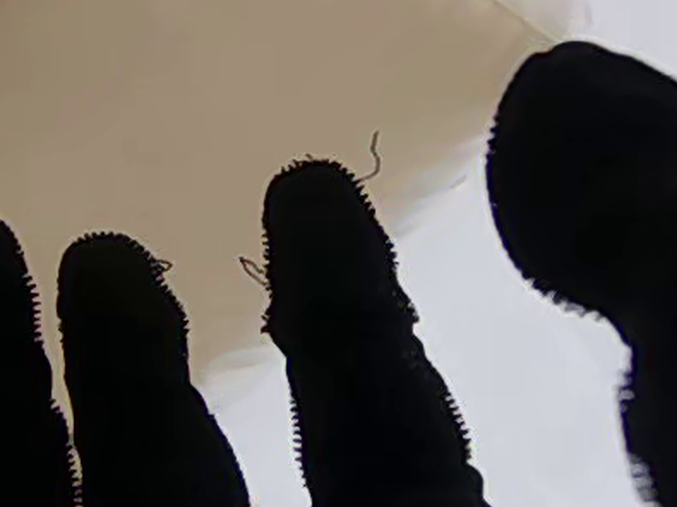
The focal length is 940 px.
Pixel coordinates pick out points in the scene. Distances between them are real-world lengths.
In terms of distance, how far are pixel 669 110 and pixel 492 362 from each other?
39.8 cm

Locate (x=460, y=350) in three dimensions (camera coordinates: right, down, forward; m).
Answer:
(0.055, 0.045, 0.461)

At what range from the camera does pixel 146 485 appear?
4.14 inches

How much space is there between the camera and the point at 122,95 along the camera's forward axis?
0.381m

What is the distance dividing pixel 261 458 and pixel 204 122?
0.500ft

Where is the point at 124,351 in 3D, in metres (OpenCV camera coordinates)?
(-0.027, 0.012, 0.114)

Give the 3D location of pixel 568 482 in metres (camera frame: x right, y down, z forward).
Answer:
(0.110, 0.112, 0.490)

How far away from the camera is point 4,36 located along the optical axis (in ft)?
1.201

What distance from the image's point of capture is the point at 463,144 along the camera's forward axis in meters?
0.444

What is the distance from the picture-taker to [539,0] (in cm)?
46.7

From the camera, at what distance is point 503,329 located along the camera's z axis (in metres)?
0.469

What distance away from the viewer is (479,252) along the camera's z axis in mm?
462

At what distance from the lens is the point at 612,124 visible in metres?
0.078

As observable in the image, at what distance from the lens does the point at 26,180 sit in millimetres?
360
